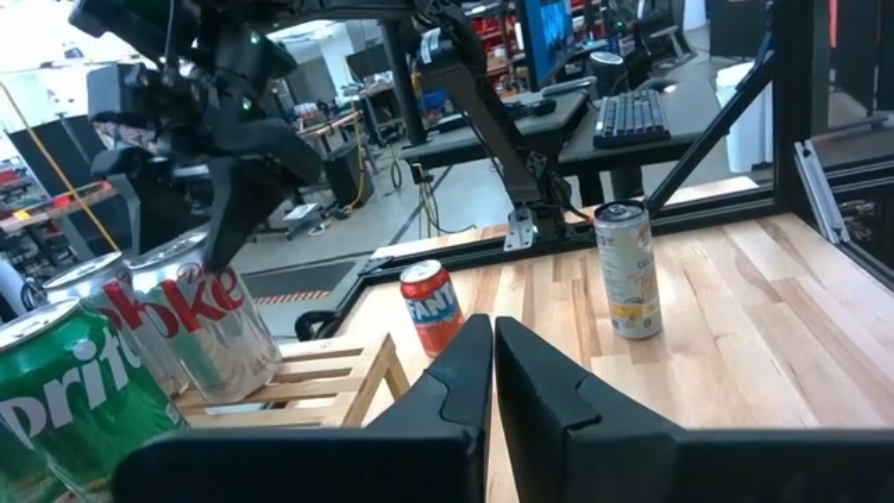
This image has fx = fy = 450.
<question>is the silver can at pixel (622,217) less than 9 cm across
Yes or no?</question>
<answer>yes</answer>
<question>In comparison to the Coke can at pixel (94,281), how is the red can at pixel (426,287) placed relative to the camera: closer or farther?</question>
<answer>farther</answer>
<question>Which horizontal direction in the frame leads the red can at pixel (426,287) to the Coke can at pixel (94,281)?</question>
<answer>left</answer>
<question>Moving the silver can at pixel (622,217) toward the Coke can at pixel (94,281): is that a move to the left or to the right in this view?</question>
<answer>left</answer>
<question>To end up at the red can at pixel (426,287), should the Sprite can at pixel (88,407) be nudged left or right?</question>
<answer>right</answer>
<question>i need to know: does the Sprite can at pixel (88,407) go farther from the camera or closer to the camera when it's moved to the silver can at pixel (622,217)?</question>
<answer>farther</answer>
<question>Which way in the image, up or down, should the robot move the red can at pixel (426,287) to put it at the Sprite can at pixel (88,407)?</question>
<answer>down</answer>
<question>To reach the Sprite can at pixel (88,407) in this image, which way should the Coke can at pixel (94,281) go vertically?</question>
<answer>down</answer>
